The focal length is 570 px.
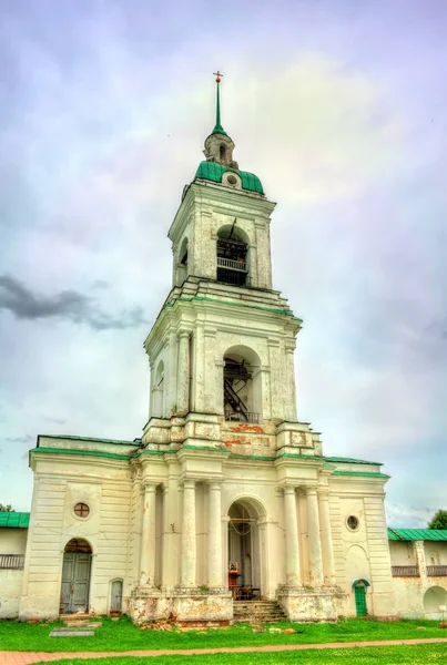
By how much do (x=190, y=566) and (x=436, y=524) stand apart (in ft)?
117

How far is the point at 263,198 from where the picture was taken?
104ft

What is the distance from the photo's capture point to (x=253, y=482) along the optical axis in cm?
2486

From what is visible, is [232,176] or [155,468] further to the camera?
[232,176]

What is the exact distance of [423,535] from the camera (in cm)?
3161

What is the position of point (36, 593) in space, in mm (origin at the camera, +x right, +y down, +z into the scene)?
(-7295, 10166, 22203)

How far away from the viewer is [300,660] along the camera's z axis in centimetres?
1367

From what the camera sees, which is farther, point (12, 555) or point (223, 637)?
point (12, 555)

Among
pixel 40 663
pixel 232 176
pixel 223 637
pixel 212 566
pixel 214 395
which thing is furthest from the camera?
pixel 232 176

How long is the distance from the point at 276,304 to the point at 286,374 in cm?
363

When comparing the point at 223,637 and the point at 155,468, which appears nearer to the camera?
the point at 223,637

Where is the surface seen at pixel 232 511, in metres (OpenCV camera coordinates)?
(0.41, 8.28, 26.38)

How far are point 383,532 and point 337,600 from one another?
533cm

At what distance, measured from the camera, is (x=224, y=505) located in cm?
2397

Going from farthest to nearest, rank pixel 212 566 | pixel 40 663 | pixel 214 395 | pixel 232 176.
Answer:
pixel 232 176, pixel 214 395, pixel 212 566, pixel 40 663

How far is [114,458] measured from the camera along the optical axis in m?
25.2

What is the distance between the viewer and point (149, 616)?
69.3 ft

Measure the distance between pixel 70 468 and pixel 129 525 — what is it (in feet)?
11.8

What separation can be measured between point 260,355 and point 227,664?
1620 centimetres

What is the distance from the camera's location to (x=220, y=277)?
31078mm

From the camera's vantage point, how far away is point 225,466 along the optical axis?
24484 mm

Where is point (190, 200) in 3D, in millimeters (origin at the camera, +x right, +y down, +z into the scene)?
(-1796, -7155, 30797)

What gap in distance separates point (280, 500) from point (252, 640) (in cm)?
771
